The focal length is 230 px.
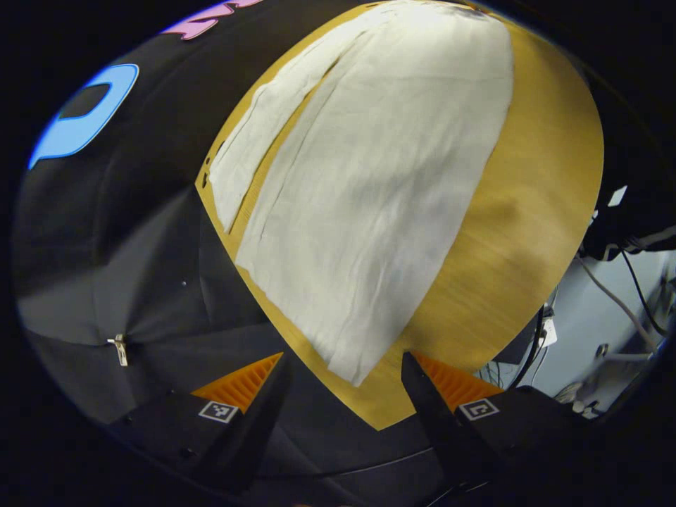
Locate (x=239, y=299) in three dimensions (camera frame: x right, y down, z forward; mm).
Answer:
(-289, 151, 599)

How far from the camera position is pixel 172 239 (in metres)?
0.510

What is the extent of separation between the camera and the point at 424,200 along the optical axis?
0.448 feet

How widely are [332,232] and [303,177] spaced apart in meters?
0.082

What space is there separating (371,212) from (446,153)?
0.245ft

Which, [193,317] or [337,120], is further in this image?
[193,317]

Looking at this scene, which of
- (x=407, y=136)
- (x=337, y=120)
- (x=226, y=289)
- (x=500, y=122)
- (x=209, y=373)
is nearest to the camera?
(x=500, y=122)

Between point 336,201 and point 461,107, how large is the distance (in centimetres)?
13.9

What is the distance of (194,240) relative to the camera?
567 mm

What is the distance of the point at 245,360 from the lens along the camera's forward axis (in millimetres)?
491

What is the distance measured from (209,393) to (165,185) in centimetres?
64.1

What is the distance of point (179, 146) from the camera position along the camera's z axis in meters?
0.427

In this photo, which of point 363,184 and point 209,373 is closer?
point 363,184

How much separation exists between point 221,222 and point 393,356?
1.164 ft

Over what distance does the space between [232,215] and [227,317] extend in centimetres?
37.6

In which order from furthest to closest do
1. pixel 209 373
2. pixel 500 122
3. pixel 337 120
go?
pixel 209 373
pixel 337 120
pixel 500 122

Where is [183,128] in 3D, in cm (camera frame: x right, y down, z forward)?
(-40.5, -37.0, 39.4)

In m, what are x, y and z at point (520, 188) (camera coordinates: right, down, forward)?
(0.109, -0.045, 0.097)

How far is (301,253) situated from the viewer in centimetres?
20.6

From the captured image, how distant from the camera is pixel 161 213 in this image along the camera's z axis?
0.482 m

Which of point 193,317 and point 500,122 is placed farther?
point 193,317

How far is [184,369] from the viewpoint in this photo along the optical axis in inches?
14.52

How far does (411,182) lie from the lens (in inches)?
5.68
